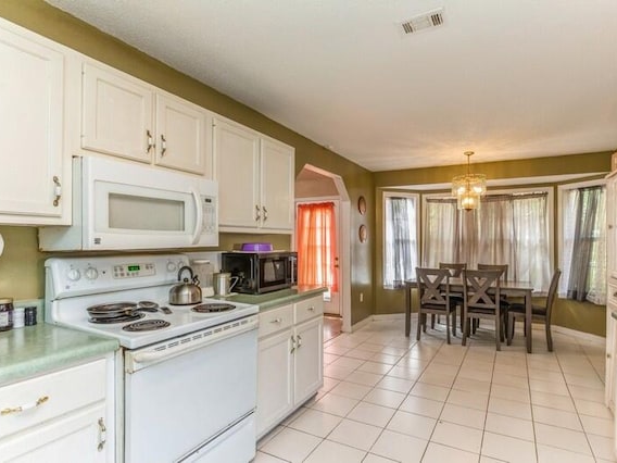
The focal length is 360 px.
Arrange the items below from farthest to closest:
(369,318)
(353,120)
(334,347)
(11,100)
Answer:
(369,318) → (334,347) → (353,120) → (11,100)

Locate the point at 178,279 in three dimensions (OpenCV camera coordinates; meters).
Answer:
(-0.82, 0.31, 2.34)

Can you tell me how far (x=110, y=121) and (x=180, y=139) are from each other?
430 millimetres

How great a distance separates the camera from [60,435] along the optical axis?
129cm

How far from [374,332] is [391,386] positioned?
1.90 metres

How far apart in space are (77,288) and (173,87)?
1384 mm

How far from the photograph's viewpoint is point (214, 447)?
1.86 m

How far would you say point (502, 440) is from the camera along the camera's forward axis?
230 centimetres

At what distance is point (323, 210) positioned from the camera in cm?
601

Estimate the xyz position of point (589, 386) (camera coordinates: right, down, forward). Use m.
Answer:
(2.47, 1.36, 3.11)

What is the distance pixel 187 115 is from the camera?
224 cm

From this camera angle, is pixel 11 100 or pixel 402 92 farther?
pixel 402 92

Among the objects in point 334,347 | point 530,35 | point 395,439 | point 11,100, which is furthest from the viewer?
point 334,347

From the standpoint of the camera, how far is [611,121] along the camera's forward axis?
323 cm

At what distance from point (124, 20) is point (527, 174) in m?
4.81

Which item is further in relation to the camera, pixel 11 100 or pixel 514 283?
pixel 514 283

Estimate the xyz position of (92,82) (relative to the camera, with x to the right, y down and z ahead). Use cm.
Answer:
(-101, -70, 174)

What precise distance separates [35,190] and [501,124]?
3570 mm

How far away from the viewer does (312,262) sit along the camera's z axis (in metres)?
6.18

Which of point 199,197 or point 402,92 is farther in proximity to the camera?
point 402,92

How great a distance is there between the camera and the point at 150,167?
2.05 m

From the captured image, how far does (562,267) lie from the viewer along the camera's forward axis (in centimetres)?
491

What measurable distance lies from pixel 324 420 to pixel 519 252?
13.5ft
